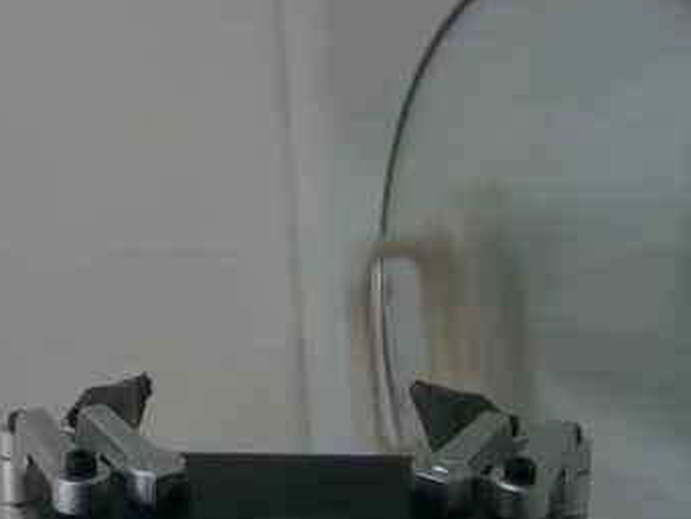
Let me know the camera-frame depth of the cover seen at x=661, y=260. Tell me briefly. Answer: Depth: 0.224 m.
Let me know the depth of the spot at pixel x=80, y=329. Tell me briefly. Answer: Roughly 0.589 m.
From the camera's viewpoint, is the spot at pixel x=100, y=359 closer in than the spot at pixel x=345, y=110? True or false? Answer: false
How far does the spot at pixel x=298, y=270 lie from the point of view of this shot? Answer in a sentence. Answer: It's roughly 0.641 m from the lens.
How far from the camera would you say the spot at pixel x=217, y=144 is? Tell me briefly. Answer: Around 0.622 m.
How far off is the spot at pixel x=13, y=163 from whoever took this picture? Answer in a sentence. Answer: The depth is 0.569 m.
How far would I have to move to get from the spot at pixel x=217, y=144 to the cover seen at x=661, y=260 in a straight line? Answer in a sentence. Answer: I get 0.468 m.
